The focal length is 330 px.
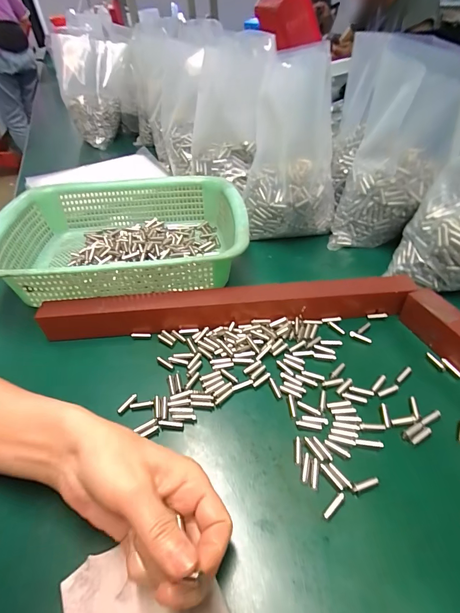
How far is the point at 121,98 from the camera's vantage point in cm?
80.3

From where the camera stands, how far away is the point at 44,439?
8.66 inches

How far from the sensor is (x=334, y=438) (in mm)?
271

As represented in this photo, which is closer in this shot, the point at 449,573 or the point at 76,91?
the point at 449,573

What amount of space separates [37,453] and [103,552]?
0.259ft

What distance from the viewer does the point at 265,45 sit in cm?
59.6

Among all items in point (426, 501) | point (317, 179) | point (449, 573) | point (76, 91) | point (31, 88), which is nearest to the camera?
point (449, 573)

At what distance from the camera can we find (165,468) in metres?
0.203

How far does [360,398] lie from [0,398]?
0.292 meters

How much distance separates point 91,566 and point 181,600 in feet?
0.277

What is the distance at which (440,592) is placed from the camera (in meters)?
0.215

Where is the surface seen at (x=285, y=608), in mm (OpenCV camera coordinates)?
(33, 183, 200)

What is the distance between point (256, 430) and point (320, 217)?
0.316 metres

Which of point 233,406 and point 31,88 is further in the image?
point 31,88

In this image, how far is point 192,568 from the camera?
6.33 inches

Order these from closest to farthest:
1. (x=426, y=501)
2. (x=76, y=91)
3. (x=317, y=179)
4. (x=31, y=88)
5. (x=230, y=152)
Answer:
(x=426, y=501)
(x=317, y=179)
(x=230, y=152)
(x=76, y=91)
(x=31, y=88)

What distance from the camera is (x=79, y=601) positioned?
0.204m

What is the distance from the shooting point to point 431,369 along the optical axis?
317 millimetres

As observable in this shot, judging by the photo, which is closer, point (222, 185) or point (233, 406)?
point (233, 406)

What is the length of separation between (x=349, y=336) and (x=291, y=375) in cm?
8.3

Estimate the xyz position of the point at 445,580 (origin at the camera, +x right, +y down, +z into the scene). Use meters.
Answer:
(0.144, 0.183, 0.221)

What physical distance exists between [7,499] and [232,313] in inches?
9.64

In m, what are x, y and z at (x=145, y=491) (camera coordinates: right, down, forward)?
(-0.046, 0.101, 0.180)
